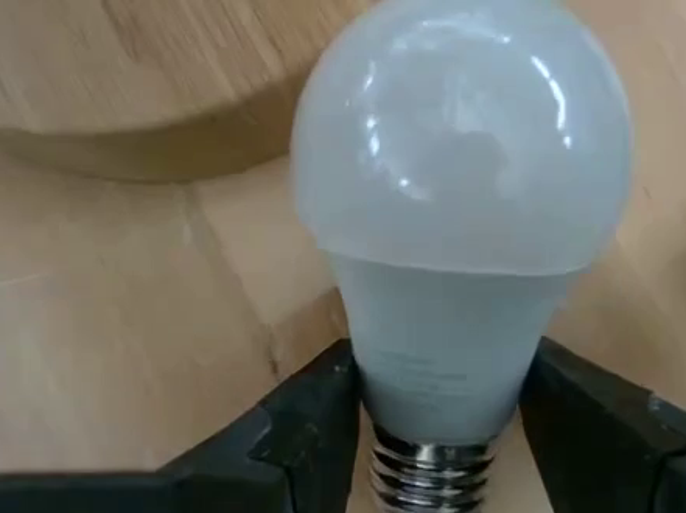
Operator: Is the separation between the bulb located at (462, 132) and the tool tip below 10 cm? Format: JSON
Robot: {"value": true}
